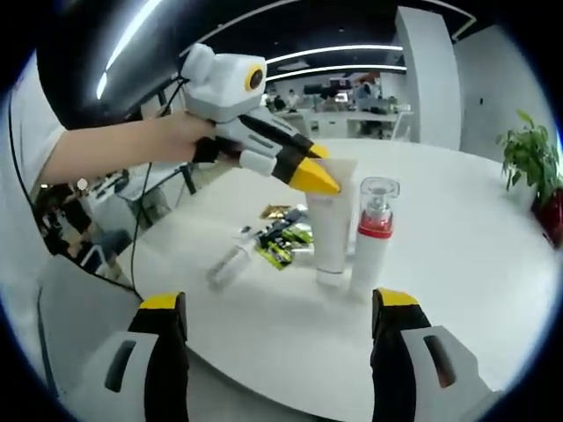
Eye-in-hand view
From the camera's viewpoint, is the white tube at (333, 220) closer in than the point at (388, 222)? no
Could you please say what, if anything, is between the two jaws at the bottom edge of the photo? Nothing, they are empty
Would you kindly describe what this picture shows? A fisheye view of a white table in an office, where a person's arm with a white, black and yellow hand-held gripper reaches toward a white tube among other small items.
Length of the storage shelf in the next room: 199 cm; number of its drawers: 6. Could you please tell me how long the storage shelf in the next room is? The storage shelf in the next room is 199 cm long.
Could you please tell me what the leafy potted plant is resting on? The white table
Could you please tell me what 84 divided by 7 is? 84 divided by 7 is 12.
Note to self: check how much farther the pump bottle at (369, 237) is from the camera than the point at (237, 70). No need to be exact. 5cm
